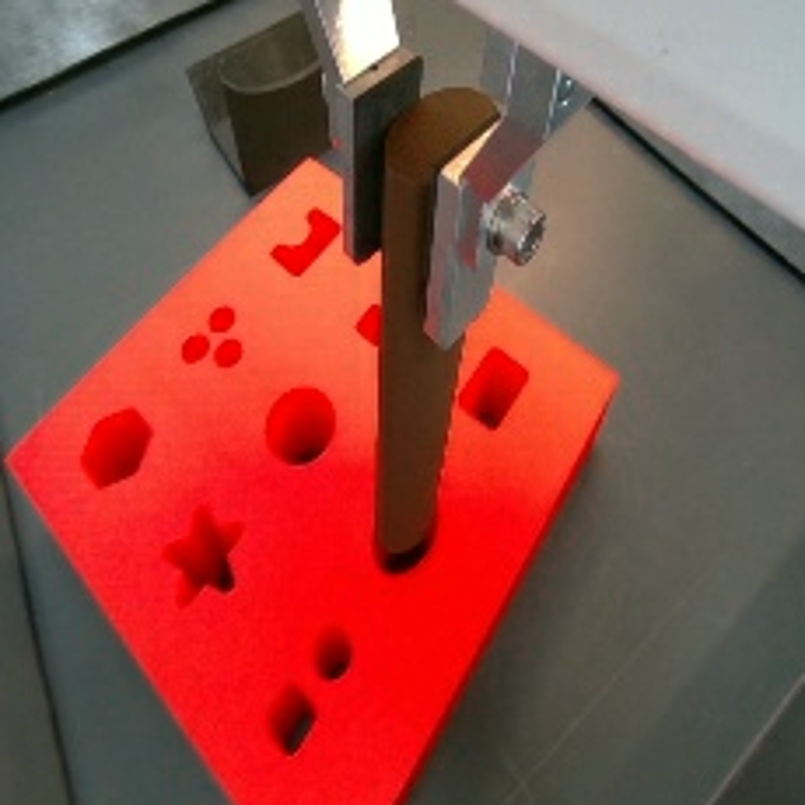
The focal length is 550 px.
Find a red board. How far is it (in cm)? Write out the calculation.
Pixel: (208, 481)
Endpoints: (98, 365), (487, 633)
Span in pixels = sqrt((487 - 98)^2 + (633 - 365)^2) = 472 px
Real span ≈ 23.2 cm
Distance = focal length * real span / span in pixels = 550 * 23.2 / 472 = 27.0 cm
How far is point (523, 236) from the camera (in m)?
0.111
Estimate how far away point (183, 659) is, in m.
0.233
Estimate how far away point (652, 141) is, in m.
0.438
